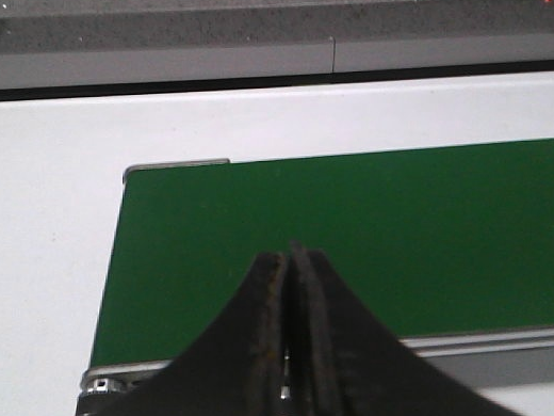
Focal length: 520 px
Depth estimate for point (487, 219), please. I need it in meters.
0.348 m
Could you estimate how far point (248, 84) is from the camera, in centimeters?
57.3 cm
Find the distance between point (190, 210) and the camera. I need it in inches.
14.3 in
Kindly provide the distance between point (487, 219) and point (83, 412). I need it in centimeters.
26.5 cm
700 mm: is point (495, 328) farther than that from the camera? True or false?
False
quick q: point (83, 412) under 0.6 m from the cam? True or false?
True
